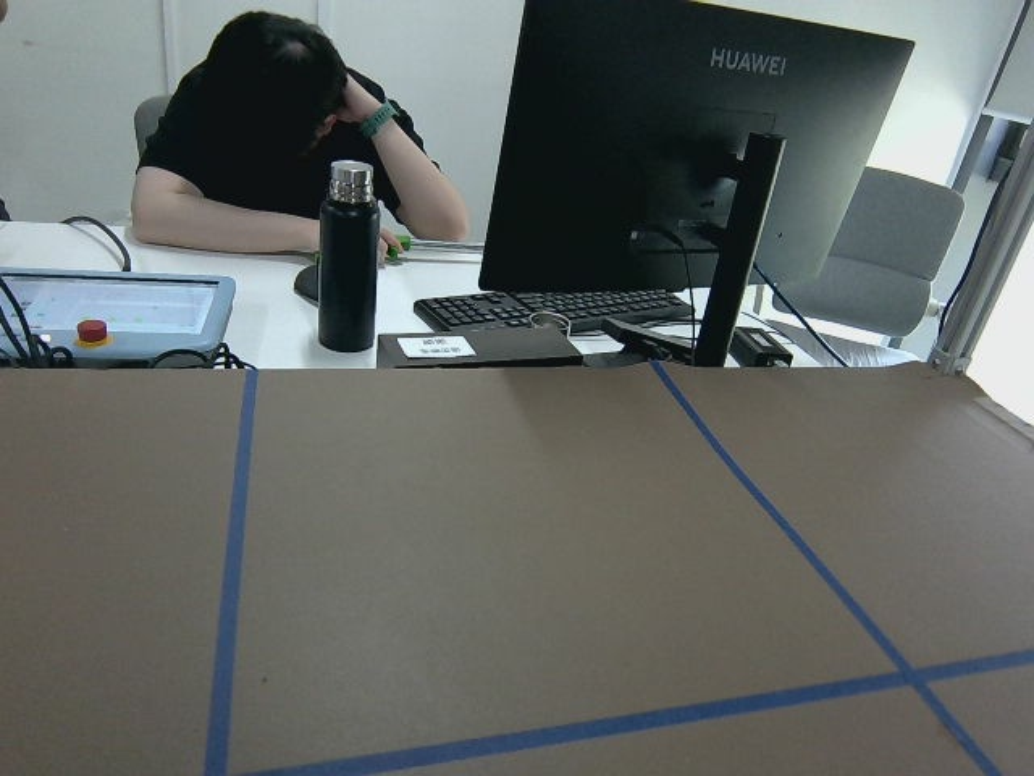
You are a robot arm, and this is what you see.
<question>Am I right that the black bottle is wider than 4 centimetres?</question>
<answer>yep</answer>
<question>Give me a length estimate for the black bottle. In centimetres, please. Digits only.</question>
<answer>23.1</answer>
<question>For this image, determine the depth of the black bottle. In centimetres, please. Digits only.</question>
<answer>86.4</answer>
